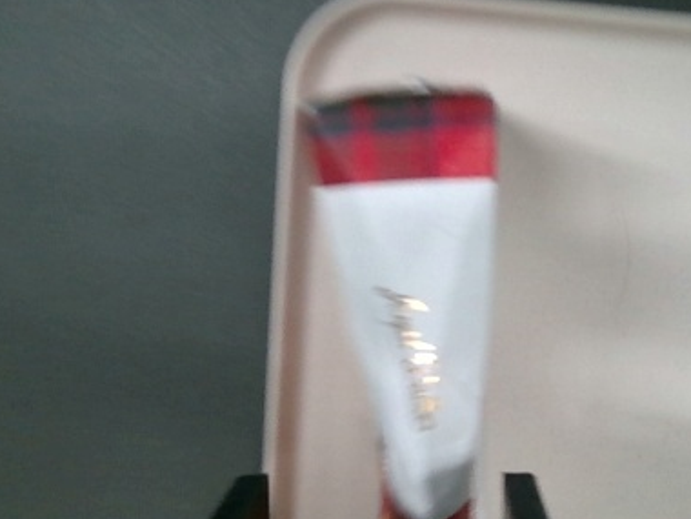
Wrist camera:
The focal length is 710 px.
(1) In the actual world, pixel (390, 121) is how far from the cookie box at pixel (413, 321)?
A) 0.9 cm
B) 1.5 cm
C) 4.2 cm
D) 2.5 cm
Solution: C)
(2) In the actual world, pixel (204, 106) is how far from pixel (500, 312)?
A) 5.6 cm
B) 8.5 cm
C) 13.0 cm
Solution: C)
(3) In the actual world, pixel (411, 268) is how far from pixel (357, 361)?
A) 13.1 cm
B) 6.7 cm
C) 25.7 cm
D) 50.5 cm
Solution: A)
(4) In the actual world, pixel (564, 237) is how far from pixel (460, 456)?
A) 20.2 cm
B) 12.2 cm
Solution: B)
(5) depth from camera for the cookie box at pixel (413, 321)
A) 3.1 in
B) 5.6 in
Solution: B)
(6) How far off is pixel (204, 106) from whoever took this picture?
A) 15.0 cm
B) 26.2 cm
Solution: B)
